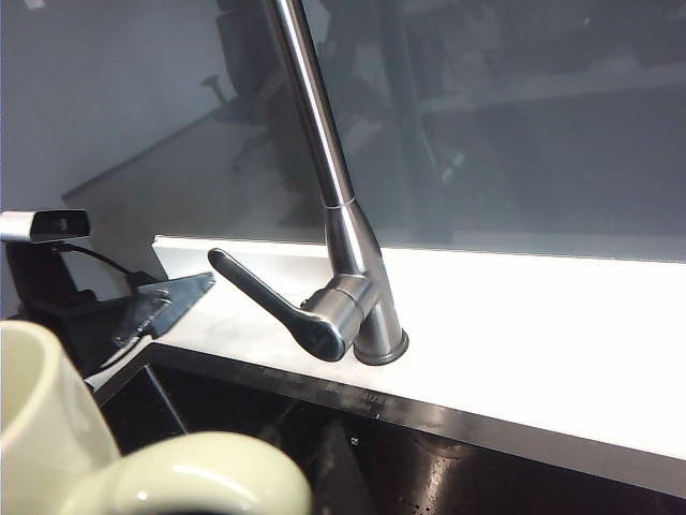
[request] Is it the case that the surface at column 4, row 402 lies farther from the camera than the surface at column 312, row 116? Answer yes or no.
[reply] No.
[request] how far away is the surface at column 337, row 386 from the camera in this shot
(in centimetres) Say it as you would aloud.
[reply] Forty centimetres.
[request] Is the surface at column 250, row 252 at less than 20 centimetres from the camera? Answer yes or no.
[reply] No.
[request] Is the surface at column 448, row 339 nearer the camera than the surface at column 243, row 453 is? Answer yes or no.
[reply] No.
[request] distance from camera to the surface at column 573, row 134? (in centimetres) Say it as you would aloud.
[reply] Thirty-three centimetres.
